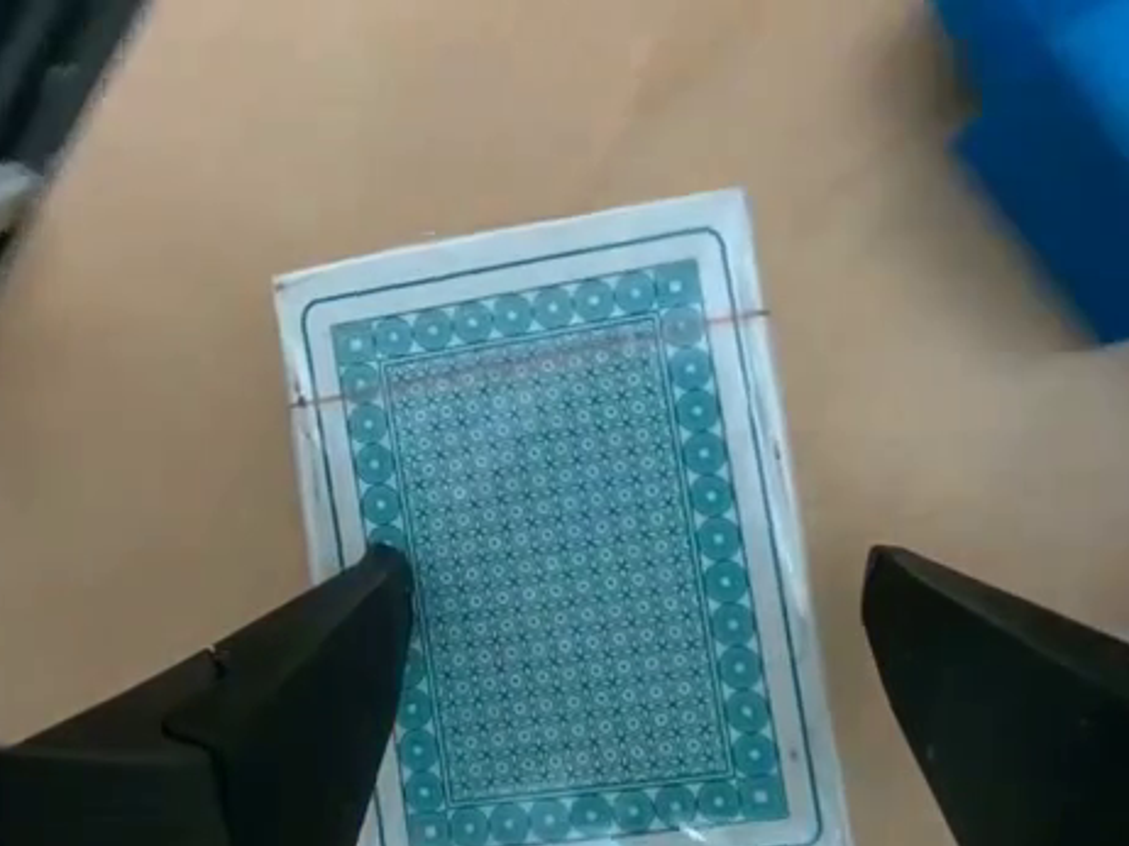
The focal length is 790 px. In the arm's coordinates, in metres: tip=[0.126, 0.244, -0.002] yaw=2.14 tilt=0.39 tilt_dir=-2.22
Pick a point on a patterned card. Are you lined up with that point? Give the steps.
Patterned card: at (538, 404)
Where the gripper would land: (634, 581)
Gap right in the picture ≈ -0.010 m
Gap up in the picture ≈ 0.023 m
Picture right, in the arm's axes = (cos(yaw), sin(yaw)) = (cos(2.14), sin(2.14)) = (-0.539, 0.842)
Picture up, in the arm's axes = (-sin(yaw), cos(yaw)) = (-0.842, -0.539)
Move = gap right × picture right + gap up × picture up = -0.010 × (-0.539, 0.842) + 0.023 × (-0.842, -0.539) = (-0.014, -0.021) m
Goal = tip + move = (0.126, 0.244) + (-0.014, -0.021) = (0.112, 0.223) m
Distance to move = √((-0.014)² + (-0.021)²) = 0.025 m
Lined up (within 0.02 m)? 0.025 ≥ 0.02, so no
